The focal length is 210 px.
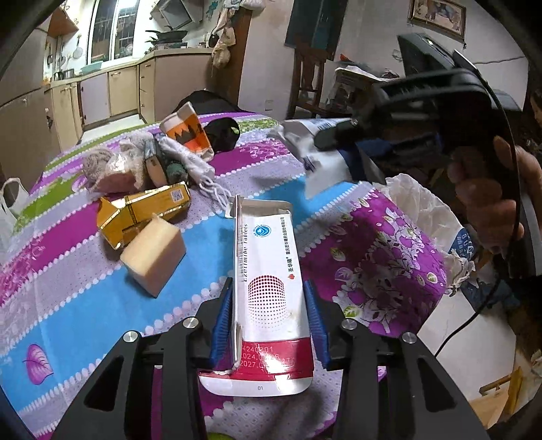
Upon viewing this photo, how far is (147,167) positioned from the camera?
192mm

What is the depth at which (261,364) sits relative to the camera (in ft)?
0.287

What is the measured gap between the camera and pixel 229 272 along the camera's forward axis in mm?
165

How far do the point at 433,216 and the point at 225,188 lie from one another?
492mm

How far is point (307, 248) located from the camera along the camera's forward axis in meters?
0.195

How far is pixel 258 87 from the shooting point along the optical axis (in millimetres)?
1341

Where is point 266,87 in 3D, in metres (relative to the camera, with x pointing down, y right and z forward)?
(-1.137, -0.034, 1.377)

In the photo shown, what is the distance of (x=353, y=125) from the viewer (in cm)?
13.1

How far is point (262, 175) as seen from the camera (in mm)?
274

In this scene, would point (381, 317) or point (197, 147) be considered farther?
point (197, 147)

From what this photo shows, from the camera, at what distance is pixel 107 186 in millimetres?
187

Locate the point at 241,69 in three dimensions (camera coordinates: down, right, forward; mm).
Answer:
(-1137, -204, 1136)

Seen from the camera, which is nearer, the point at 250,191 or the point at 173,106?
the point at 250,191

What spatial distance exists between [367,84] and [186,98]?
122.1 centimetres

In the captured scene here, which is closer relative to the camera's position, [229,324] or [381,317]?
[229,324]

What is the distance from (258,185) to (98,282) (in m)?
0.208

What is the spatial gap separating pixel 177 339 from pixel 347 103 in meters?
1.321

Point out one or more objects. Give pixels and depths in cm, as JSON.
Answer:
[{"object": "gold box", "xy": [148, 210], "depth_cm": 16.1}, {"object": "flattened medicine box", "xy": [267, 270], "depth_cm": 12.6}, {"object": "white bag", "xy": [420, 202], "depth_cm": 41.8}]
